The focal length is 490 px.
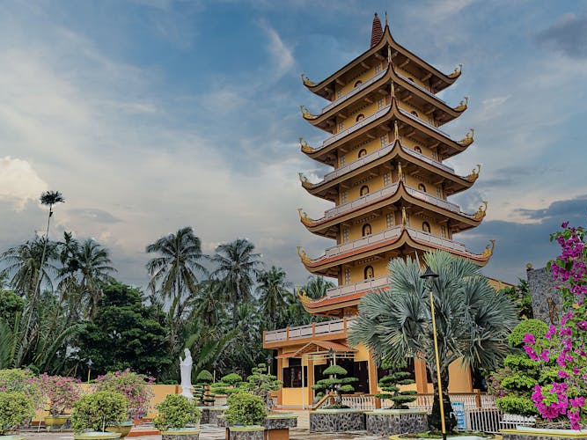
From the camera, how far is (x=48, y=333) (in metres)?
32.3

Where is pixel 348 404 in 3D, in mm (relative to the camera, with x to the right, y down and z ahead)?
(2412, 8128, 21540)

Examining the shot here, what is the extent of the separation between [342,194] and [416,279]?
60.0ft

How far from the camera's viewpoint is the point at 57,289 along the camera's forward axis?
45.4m

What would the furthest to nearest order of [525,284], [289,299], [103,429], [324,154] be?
[289,299]
[324,154]
[525,284]
[103,429]

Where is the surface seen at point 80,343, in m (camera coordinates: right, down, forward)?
(-15.19, 8.83, 35.21)

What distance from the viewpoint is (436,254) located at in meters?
15.5

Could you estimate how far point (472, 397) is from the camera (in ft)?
60.8

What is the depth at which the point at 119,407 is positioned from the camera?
1395 centimetres

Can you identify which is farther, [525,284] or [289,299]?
[289,299]

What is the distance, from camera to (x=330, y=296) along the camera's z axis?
29.2 meters

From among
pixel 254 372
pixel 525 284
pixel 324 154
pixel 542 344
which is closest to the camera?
pixel 542 344

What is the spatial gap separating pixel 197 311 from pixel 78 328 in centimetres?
1400

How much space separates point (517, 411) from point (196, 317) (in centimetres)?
3690

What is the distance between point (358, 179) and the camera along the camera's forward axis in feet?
104

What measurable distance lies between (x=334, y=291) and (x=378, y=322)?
13.8 metres

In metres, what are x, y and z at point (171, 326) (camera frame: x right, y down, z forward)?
(-10.52, 9.13, 42.35)

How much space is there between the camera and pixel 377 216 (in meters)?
29.6

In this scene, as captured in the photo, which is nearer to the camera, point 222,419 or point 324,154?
point 222,419

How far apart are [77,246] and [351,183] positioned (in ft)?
91.8

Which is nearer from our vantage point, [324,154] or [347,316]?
[347,316]

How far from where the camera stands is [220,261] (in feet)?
159

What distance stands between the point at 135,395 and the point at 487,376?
1380 centimetres
